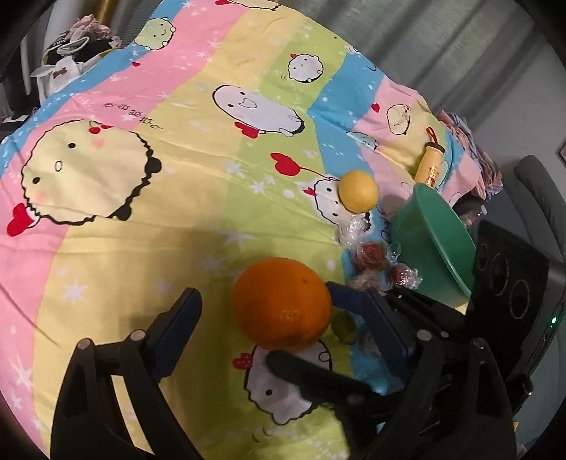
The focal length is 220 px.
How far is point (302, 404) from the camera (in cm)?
11.5
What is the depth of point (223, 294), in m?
0.143
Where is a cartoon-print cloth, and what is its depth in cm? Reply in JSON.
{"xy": [177, 219], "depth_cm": 15.4}
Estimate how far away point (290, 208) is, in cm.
22.3
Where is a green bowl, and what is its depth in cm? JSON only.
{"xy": [435, 248], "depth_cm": 20.1}
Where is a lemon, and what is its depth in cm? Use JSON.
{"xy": [357, 191], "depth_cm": 25.3}
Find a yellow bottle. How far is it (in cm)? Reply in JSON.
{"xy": [430, 166], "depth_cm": 49.3}
